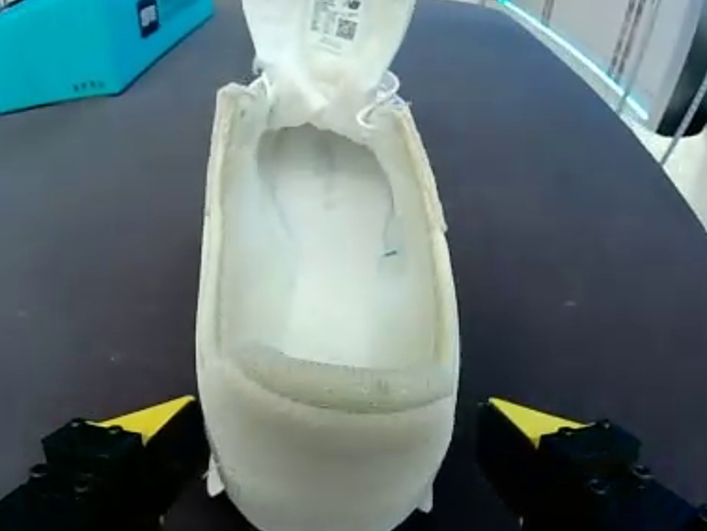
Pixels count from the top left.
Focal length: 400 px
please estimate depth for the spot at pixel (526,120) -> 376 mm
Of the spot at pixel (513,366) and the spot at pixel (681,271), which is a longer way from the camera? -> the spot at pixel (681,271)
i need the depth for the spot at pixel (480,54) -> 506 mm
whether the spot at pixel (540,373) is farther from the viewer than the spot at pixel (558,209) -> no
